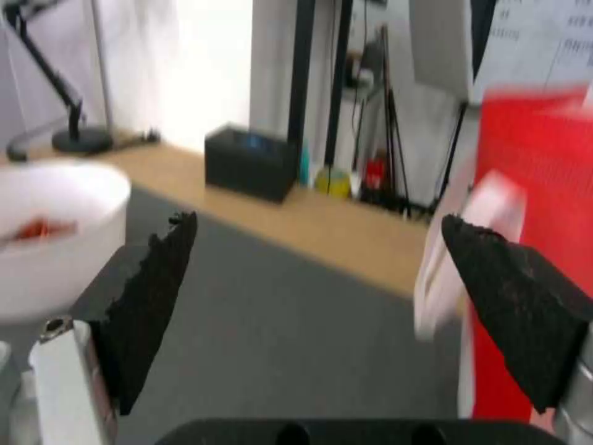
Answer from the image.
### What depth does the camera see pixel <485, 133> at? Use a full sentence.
Seen from the camera, pixel <485, 133> lies at a depth of 20.1 cm.

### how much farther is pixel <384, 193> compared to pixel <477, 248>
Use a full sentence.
Along the optical axis, pixel <384, 193> lies beyond pixel <477, 248> by 244.9 cm.

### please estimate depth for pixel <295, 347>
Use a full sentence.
Judging by eye, pixel <295, 347> is 41.6 cm from the camera.

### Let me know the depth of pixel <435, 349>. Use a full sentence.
In camera coordinates, pixel <435, 349> has a depth of 43.9 cm.

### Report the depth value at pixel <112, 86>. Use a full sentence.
Pixel <112, 86> has a depth from the camera of 100.7 cm.

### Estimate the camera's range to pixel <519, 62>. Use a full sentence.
The camera's distance to pixel <519, 62> comes out to 238.0 cm.

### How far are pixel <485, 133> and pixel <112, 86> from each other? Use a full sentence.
The vector from pixel <485, 133> to pixel <112, 86> has a length of 114.8 cm.

